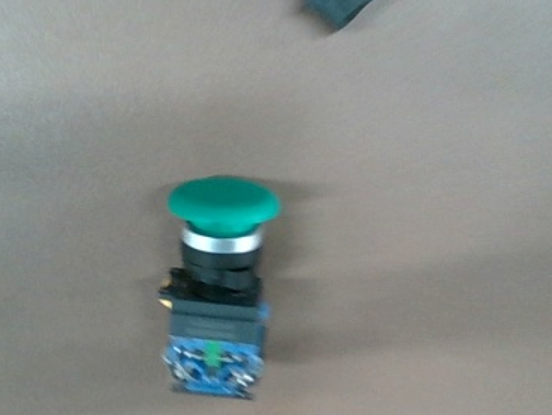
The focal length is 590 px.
In camera coordinates, point (x=189, y=26) has a depth of 210 mm.
Looking through the camera, point (x=207, y=129) is about 219 mm away.
The distance between the camera and point (x=272, y=46) comes out to 211 mm.
distance from point (x=171, y=314) to point (x=3, y=126) is roughly 95 mm
Point (x=109, y=3) appears at a camera distance of 209 mm.
Relative to the camera, point (x=445, y=270) sits at a depth of 230 mm.
The depth of point (x=3, y=126) is 220 mm.
The direct distance between point (x=109, y=3) and point (x=272, y=46) works out to 58 mm.
